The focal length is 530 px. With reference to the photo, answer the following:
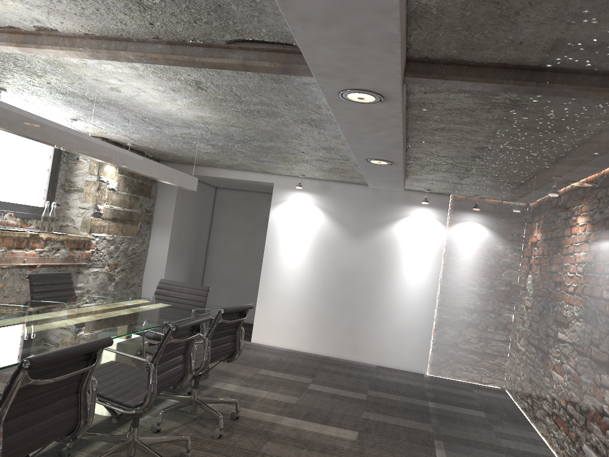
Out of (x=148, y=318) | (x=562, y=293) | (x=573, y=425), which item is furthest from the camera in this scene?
(x=148, y=318)

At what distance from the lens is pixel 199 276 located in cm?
812

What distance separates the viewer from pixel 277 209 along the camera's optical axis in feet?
21.9

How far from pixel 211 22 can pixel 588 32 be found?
1.38m

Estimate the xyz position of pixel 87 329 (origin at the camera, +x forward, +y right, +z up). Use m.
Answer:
(2.76, -1.14, -0.53)

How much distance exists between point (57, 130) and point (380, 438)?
2.94 m

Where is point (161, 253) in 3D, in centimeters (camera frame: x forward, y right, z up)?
(694, -188, -32)

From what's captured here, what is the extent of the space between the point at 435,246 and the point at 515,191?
4103 millimetres

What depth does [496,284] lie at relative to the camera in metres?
2.42

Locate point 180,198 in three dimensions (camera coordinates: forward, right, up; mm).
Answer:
(7081, -1665, 403)

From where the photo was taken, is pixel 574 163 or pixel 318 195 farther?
pixel 318 195

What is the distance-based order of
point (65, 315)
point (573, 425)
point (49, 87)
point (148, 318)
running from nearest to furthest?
point (573, 425), point (65, 315), point (148, 318), point (49, 87)

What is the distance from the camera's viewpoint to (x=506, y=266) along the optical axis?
88.1 inches

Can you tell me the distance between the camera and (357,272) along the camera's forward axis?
6.45m

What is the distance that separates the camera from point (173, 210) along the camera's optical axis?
6948 mm

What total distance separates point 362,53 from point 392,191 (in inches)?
182

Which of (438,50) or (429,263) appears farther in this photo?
(429,263)

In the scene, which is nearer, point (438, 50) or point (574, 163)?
point (574, 163)

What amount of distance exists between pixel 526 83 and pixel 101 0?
5.65ft

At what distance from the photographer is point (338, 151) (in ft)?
15.0

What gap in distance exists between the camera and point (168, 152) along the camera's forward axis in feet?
20.2

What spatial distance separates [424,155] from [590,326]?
315cm

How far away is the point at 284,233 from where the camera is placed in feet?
21.8
